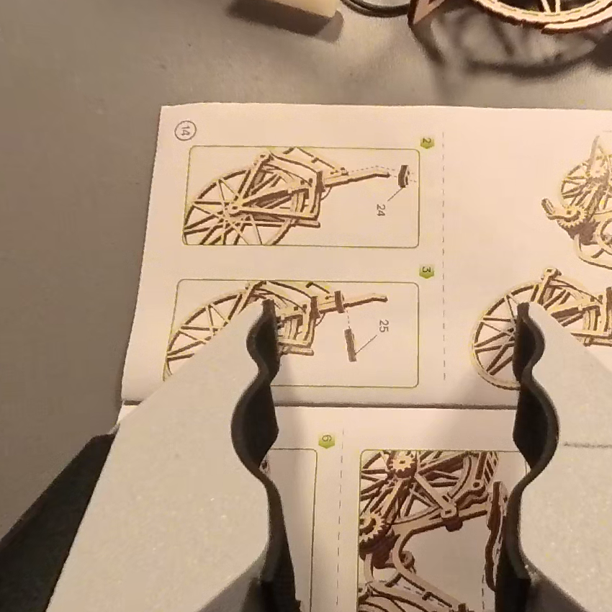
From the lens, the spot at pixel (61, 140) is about 7.4 inches away.
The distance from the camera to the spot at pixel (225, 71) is 7.4 inches.
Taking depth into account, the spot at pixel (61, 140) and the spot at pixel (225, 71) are 2.0 inches apart.
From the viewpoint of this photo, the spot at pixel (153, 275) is 6.6 inches away.
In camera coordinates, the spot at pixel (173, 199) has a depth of 6.9 inches.
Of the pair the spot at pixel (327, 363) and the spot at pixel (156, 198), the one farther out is the spot at pixel (156, 198).
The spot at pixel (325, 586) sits 5.2 inches from the camera.
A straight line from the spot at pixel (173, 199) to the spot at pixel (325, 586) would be 4.4 inches long.
